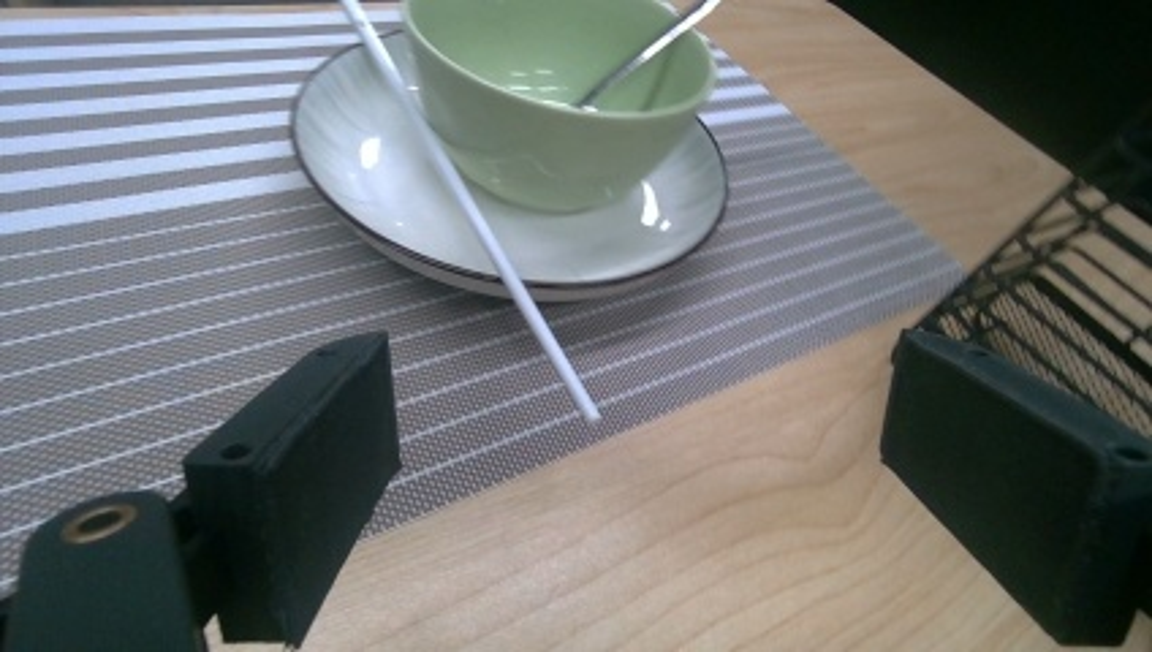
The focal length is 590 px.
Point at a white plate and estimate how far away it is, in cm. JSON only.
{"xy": [585, 254], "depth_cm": 24.4}
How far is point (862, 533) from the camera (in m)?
0.20
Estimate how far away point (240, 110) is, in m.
0.27
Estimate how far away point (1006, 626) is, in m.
0.19
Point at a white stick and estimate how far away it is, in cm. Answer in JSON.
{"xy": [577, 389], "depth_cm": 16.6}
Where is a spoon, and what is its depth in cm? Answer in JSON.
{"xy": [675, 28], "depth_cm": 24.8}
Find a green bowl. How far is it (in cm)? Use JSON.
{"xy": [514, 55], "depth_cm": 26.9}
